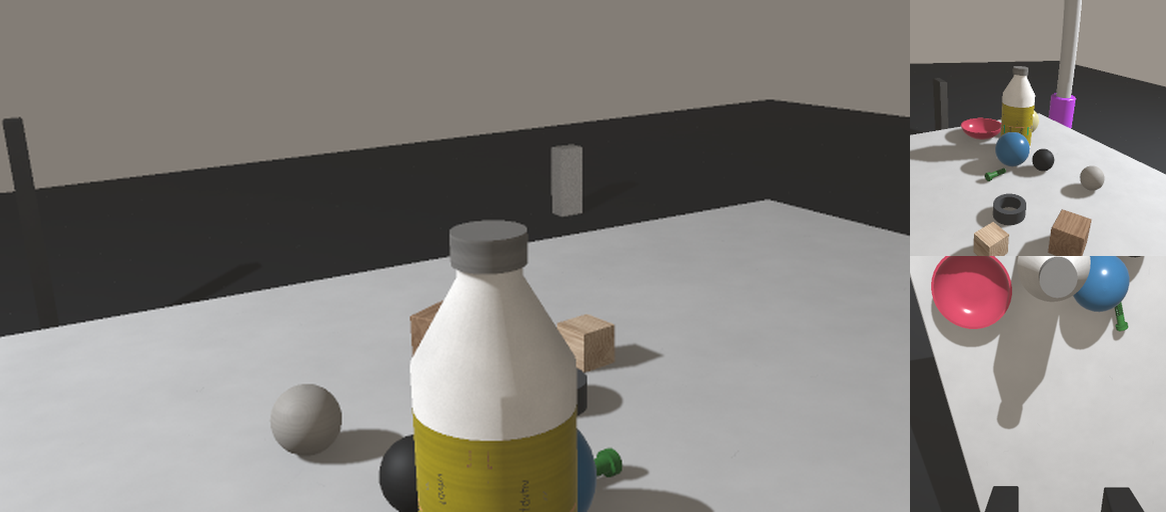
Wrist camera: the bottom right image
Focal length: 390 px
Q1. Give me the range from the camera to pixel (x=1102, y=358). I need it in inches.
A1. 21.1

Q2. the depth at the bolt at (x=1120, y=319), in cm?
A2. 49.9

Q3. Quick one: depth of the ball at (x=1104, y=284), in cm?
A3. 42.4

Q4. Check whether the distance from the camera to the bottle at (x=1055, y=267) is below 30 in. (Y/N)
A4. Y

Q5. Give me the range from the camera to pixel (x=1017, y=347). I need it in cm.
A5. 52.5

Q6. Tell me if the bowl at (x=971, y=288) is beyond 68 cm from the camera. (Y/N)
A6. N

